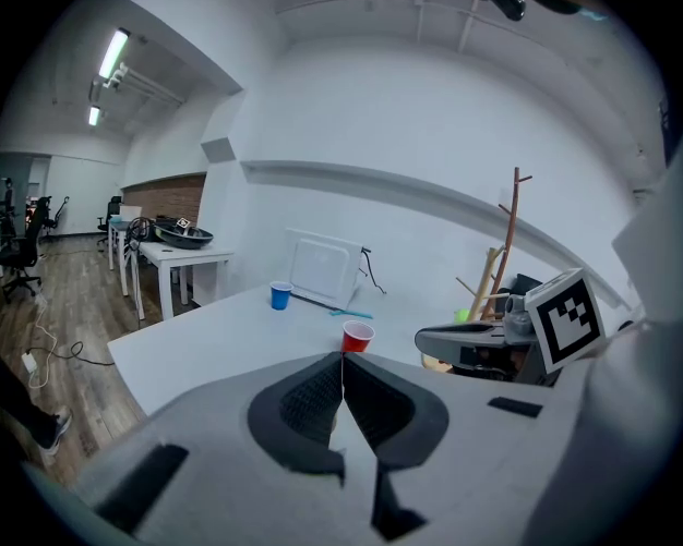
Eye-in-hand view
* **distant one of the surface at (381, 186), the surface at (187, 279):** the surface at (187, 279)
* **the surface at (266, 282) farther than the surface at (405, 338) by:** 32.5 inches
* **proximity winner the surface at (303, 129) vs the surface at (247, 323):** the surface at (247, 323)
